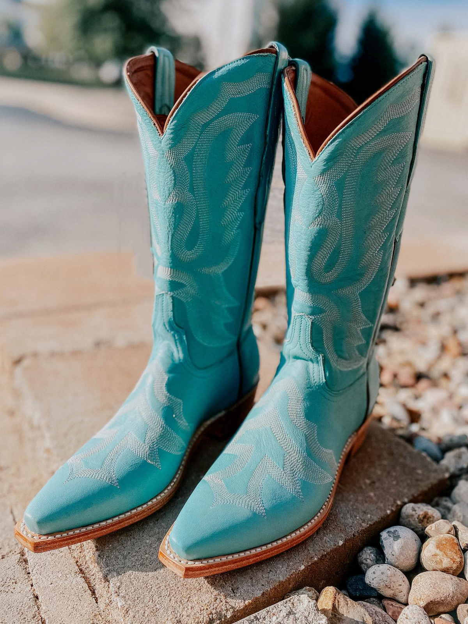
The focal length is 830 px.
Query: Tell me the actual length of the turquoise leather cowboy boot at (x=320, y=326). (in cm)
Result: Around 38.7 centimeters, longest side.
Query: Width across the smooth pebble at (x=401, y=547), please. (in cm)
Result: Around 3.5 centimeters, I'd say.
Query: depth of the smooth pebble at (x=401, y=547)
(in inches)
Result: 24.3 inches from the camera.
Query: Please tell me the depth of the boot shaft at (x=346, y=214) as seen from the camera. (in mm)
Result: The boot shaft at (x=346, y=214) sits about 578 millimeters away.
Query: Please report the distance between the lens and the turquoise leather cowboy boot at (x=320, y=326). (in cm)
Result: 62.2 centimeters, roughly.
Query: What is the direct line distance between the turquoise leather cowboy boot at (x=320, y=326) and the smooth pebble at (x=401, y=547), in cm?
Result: Close to 17.5 centimeters.
